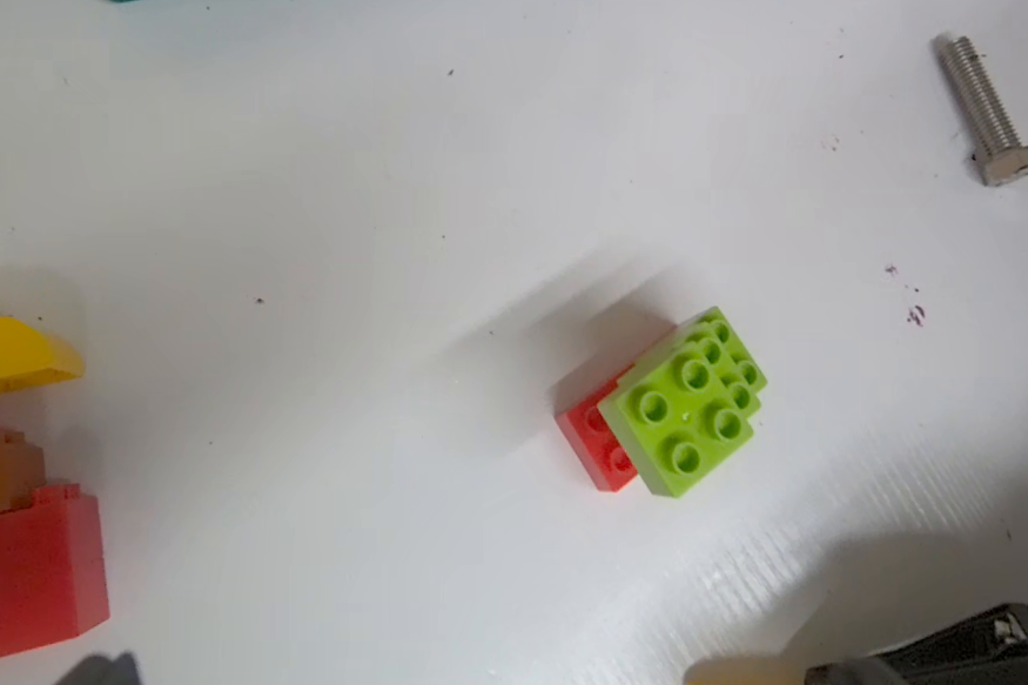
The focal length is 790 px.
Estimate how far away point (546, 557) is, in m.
0.287
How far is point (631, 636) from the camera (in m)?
0.284
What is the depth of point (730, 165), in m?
0.334
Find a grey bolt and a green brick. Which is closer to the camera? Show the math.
Grey bolt: at (1006, 159), depth: about 33.7 cm
Green brick: at (685, 404), depth: about 24.9 cm
Compare the depths: 24.9 < 33.7
Answer: green brick
